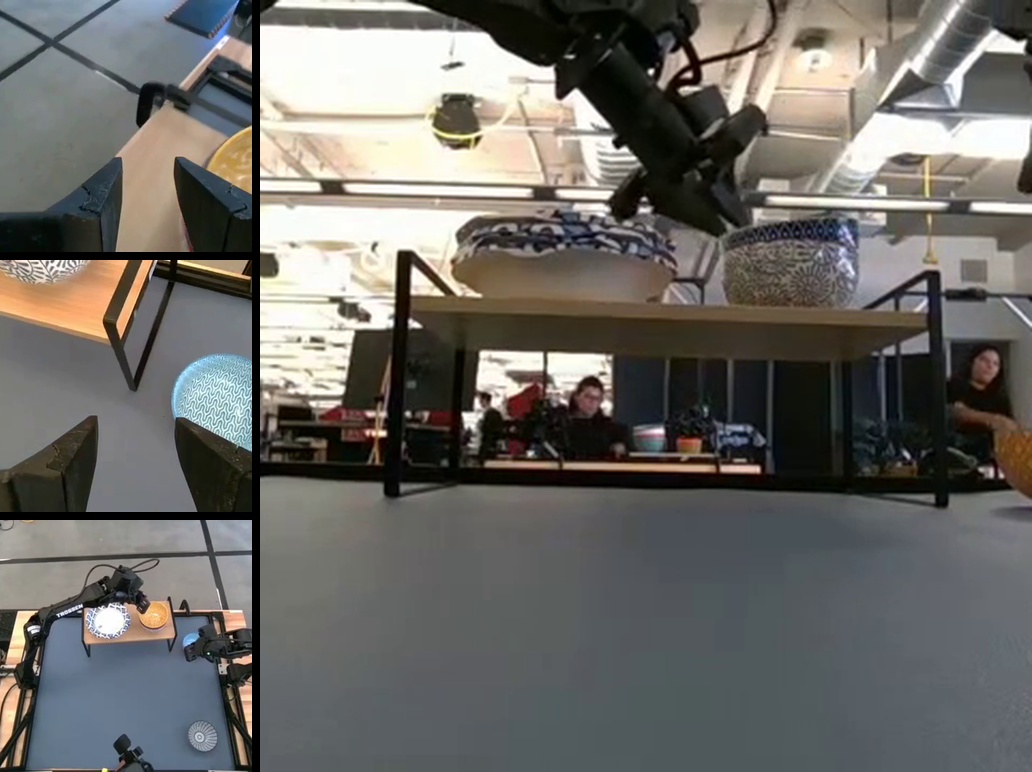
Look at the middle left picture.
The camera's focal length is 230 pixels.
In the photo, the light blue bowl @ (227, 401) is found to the right of the gripper.
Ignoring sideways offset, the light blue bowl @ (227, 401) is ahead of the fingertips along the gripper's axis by 0.160 m.
